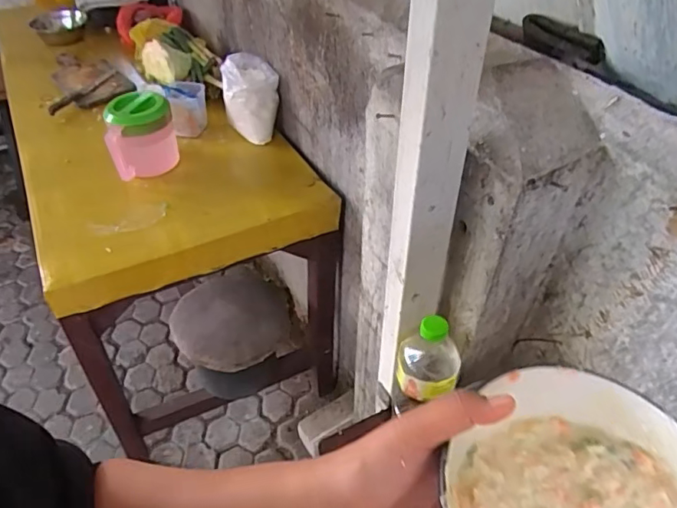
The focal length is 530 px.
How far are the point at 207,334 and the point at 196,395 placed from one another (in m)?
0.258

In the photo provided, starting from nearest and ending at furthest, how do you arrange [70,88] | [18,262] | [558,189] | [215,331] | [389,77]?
[558,189] < [389,77] < [215,331] < [70,88] < [18,262]

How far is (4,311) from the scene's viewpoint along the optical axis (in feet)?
6.334

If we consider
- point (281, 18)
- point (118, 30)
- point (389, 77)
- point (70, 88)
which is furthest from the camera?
point (118, 30)

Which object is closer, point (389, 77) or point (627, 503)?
point (627, 503)

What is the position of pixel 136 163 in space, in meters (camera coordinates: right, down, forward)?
(-0.446, -0.199, 1.133)

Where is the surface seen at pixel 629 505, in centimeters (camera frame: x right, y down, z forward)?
(16.8, 14.6, 32.4)

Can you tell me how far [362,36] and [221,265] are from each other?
1.670ft

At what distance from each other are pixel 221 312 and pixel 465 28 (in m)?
0.952

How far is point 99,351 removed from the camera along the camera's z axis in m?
1.059

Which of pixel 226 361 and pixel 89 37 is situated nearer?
pixel 226 361

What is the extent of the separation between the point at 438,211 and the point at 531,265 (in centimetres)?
16.6

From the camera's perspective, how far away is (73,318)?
3.213ft

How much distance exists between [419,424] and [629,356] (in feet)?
1.464

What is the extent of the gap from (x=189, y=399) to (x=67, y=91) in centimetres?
93.7

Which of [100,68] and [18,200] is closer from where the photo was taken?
[100,68]

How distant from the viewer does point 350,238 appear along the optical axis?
123.8 cm

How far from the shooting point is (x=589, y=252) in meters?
0.629

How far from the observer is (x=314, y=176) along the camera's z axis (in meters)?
1.208

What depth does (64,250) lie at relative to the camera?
0.996 m

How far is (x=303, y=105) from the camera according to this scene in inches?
47.49

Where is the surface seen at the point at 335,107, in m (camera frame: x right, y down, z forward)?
(-0.008, -0.293, 1.061)

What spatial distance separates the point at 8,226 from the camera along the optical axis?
2222 millimetres
